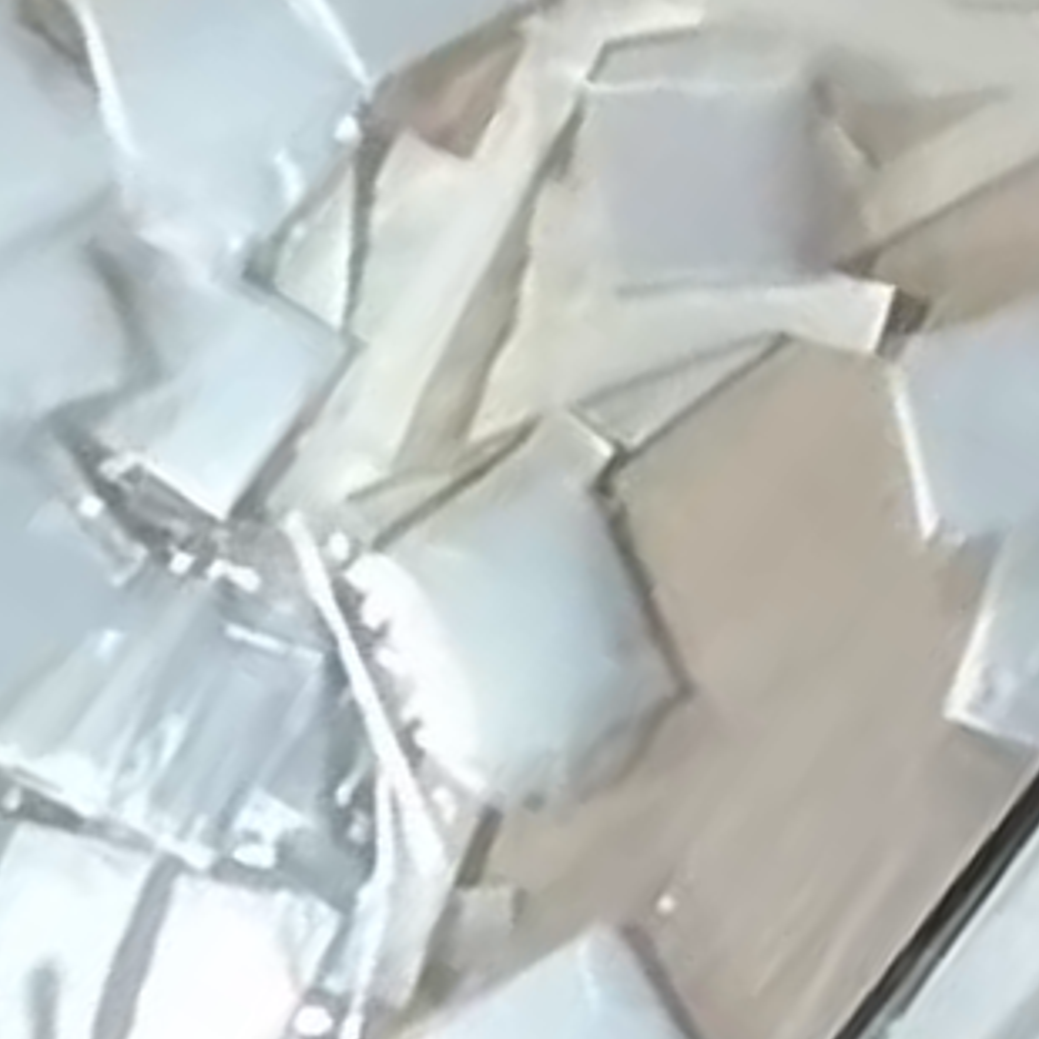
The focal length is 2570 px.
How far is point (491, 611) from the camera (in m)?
0.43
